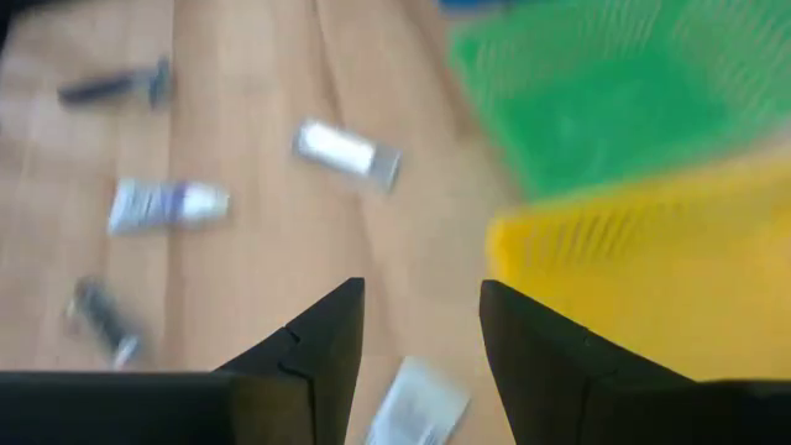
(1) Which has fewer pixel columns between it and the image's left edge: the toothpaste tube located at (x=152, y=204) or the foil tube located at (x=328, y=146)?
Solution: The toothpaste tube.
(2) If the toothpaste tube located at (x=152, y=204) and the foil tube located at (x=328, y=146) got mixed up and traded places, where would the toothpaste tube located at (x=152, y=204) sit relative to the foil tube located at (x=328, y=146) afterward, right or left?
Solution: Right.
